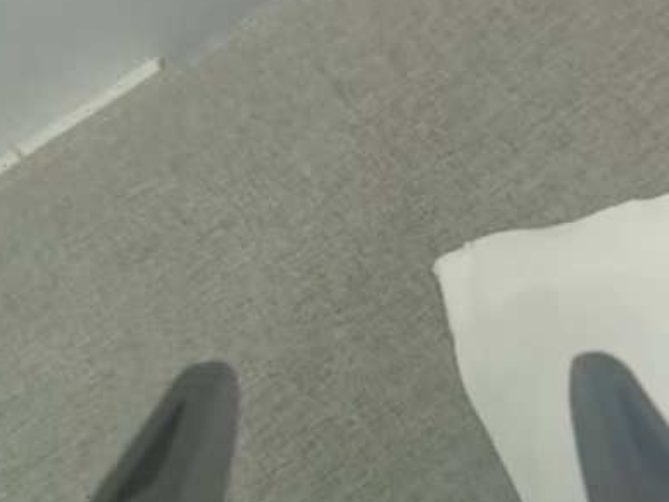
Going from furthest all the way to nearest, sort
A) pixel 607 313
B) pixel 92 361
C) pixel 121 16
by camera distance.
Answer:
pixel 121 16 → pixel 92 361 → pixel 607 313

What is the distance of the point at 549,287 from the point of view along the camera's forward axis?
200 mm

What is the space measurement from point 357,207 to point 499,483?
3.17 inches

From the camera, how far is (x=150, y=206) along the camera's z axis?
0.797 ft

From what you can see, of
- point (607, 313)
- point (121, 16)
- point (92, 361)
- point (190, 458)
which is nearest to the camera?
point (190, 458)

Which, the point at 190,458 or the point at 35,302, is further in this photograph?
the point at 35,302

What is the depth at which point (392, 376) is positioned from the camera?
204mm

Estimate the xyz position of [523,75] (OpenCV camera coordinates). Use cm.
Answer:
(5.1, -4.8, 22.8)

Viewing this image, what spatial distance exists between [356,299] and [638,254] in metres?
0.07

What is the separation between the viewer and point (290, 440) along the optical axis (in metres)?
0.20

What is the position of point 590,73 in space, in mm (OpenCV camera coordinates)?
(68, -48, 223)

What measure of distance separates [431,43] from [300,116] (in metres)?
0.04

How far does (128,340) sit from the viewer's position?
0.23 meters

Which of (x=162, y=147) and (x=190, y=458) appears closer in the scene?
(x=190, y=458)

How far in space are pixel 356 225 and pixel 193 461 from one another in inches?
5.45

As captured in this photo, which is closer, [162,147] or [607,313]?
[607,313]

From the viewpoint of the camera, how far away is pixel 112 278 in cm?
23.7

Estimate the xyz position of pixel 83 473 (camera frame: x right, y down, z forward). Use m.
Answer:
(-0.062, 0.055, 0.215)

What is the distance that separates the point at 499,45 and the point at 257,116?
0.07 metres

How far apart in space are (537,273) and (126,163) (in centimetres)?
12.1

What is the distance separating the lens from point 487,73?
0.757 feet

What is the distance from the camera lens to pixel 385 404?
20.2cm

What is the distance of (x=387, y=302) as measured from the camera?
0.21m
